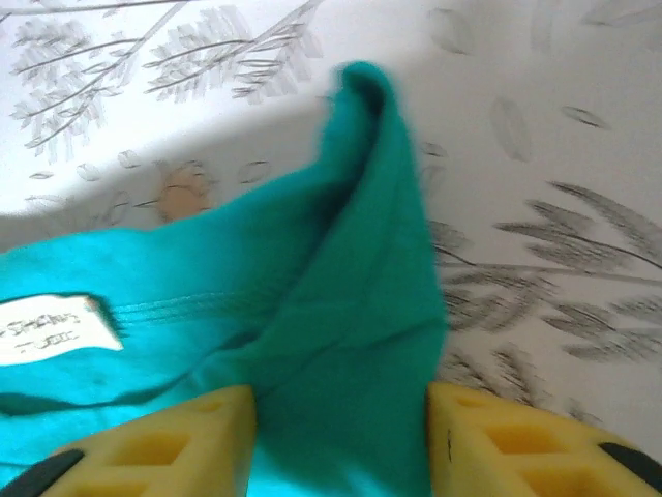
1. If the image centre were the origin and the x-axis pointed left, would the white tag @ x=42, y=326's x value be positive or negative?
Positive.
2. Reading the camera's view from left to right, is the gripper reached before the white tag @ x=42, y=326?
No.
